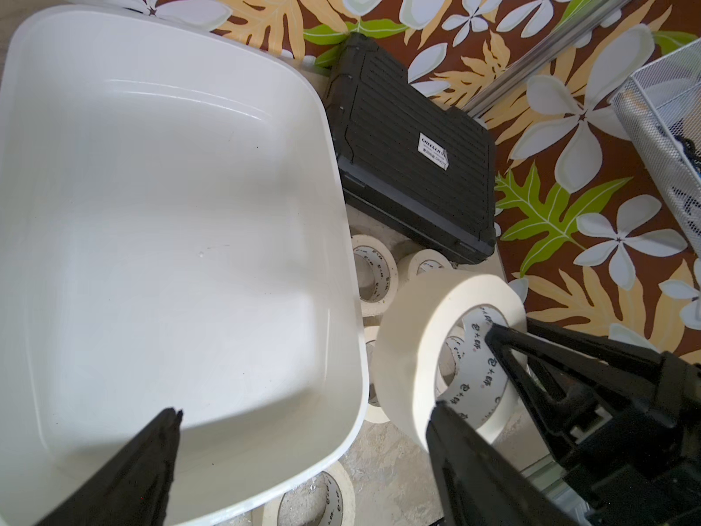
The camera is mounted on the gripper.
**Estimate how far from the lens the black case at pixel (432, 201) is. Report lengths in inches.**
18.7 inches or so.

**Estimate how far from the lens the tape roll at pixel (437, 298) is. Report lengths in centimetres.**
That's 17.7 centimetres.

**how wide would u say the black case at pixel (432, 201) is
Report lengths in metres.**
Around 0.363 metres across.

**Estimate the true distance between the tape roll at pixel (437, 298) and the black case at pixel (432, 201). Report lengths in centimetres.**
The distance is about 34.0 centimetres.

